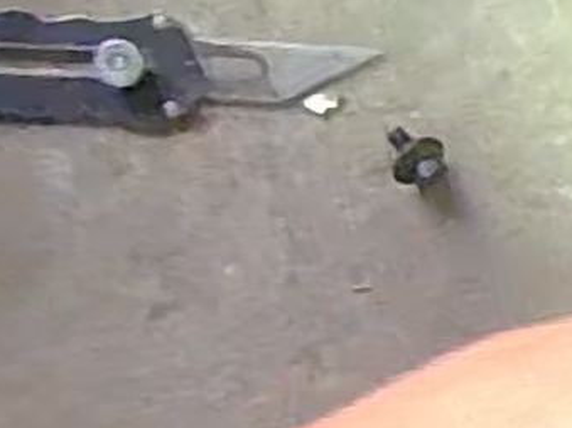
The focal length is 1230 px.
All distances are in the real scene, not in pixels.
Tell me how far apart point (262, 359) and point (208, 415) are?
0.077 ft

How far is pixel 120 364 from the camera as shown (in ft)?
1.350

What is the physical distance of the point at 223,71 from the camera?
14.93 inches

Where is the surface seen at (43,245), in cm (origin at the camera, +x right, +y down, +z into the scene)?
(-7.8, 1.0, 41.7)

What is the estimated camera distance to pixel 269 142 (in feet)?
1.274

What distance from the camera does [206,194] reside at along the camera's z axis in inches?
15.43

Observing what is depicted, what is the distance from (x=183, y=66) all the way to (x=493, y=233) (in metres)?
0.108

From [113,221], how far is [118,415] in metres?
0.061

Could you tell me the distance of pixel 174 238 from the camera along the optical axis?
15.76 inches

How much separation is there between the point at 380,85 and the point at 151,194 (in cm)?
8.0

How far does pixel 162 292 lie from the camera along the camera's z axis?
0.409 m

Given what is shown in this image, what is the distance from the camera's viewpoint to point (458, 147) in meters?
0.374

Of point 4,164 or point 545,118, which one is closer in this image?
point 545,118

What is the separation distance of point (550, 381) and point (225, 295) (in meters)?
0.238

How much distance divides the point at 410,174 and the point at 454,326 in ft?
0.172

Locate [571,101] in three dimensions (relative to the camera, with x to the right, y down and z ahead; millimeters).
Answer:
(87, -34, 367)

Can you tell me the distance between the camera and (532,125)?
37.0 centimetres

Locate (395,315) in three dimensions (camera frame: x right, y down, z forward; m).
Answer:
(0.034, 0.032, 0.386)

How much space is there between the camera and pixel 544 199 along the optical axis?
372 millimetres
